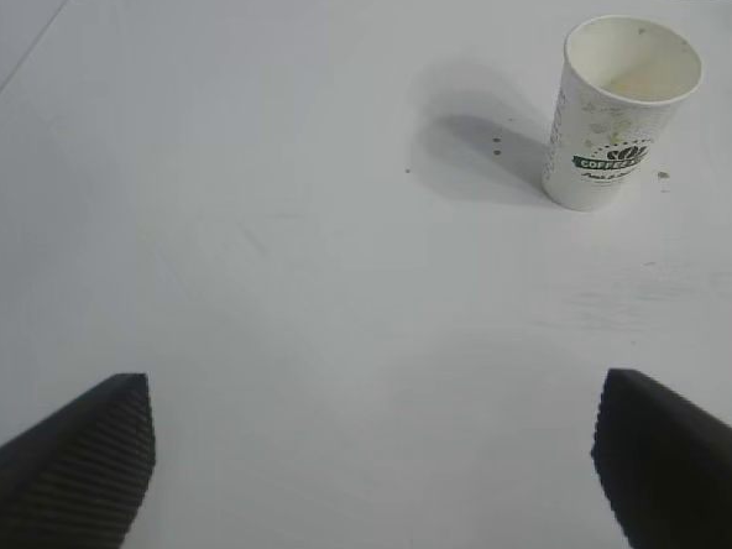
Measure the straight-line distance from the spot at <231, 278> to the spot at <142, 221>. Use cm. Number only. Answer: 8.6
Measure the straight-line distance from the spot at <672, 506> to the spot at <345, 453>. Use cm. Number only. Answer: 28.8
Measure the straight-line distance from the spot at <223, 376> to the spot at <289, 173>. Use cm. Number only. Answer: 17.2
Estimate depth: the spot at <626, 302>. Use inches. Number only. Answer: 16.7
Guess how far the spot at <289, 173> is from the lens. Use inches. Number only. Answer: 19.4
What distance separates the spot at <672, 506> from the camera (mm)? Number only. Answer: 97
